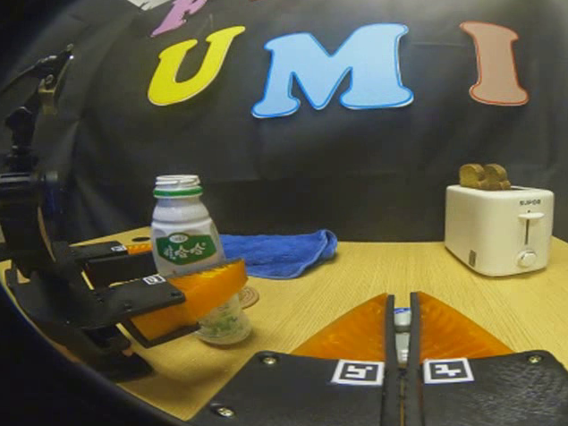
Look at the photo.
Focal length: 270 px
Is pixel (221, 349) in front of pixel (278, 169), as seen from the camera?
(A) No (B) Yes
B
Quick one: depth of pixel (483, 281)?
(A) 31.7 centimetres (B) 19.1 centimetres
A
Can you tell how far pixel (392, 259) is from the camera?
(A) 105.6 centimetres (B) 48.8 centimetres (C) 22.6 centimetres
B
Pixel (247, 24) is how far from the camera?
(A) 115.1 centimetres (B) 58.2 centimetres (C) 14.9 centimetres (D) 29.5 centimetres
B
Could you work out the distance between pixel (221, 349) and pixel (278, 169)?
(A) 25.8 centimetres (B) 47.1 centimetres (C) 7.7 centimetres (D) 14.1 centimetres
B
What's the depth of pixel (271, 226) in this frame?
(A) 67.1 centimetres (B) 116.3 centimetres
A
